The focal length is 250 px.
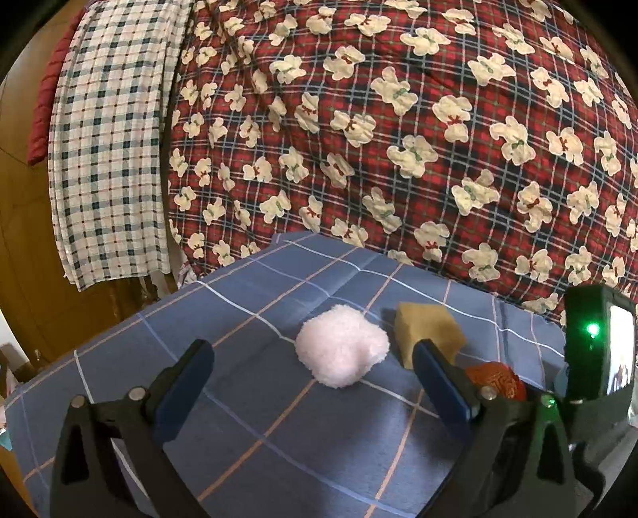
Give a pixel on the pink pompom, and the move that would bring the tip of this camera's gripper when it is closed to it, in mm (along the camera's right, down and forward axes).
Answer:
(343,345), offset (26, 24, 60)

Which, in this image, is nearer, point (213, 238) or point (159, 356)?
point (159, 356)

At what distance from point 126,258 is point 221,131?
1.599 ft

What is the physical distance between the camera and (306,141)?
402 mm

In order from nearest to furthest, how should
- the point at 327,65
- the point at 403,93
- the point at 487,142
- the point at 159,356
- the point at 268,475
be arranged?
1. the point at 268,475
2. the point at 159,356
3. the point at 487,142
4. the point at 403,93
5. the point at 327,65

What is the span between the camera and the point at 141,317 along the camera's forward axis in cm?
21.5

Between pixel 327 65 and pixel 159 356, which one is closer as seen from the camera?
pixel 159 356

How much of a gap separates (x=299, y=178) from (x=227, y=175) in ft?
0.627

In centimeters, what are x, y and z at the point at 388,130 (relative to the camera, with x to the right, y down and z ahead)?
(11.5, -21.7, 31.2)

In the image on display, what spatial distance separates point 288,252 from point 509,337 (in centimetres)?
36.5

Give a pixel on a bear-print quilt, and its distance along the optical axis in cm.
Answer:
(399,119), 29.5 cm

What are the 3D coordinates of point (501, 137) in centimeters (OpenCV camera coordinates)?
(26.6, -19.0, 22.3)

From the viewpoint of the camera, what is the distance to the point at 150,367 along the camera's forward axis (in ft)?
0.547

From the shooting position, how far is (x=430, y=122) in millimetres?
272

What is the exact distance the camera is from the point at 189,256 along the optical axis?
0.674 metres

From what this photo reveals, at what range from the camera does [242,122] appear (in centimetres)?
47.4

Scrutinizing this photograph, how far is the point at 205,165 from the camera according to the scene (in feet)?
1.811

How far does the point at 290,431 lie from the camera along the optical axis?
0.147 meters

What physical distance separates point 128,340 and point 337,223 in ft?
1.308
